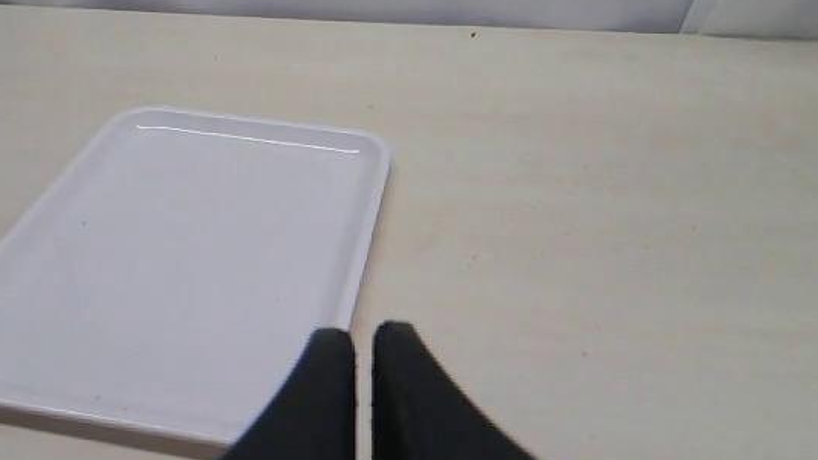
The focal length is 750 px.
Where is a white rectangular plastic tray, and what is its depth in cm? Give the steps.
Location: (159, 289)
Edges: (2, 241), (356, 298)
Span in the image = sqrt((356 - 2)^2 + (298 - 241)^2) = 359 px
True span: about 18.6 cm
Depth = focal length * true span / span in the image = 750 * 18.6 / 359 = 38.9 cm
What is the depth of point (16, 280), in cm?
37.5
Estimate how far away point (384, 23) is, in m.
0.655
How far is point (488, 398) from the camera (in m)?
0.322
